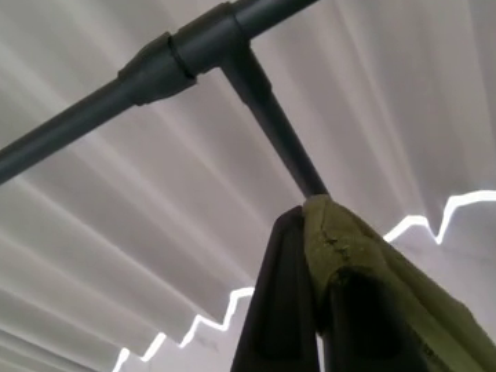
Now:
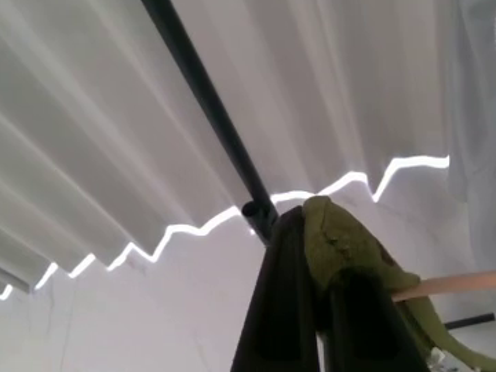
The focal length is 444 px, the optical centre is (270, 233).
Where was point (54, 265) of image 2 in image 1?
[125, 350]
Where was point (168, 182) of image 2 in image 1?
[230, 257]
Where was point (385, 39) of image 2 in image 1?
[431, 88]
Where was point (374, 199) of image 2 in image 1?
[437, 241]
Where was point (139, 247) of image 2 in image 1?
[208, 318]
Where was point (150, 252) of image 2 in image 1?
[220, 322]
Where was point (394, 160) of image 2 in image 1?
[451, 198]
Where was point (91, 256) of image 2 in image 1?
[161, 335]
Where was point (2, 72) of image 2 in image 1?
[68, 183]
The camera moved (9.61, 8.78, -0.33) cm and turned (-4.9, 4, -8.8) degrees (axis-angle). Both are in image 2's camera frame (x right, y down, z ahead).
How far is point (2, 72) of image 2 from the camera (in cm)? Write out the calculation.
Same point in image 1: (68, 183)
Lens distortion: too large to triangulate
Depth: about 101.5 cm
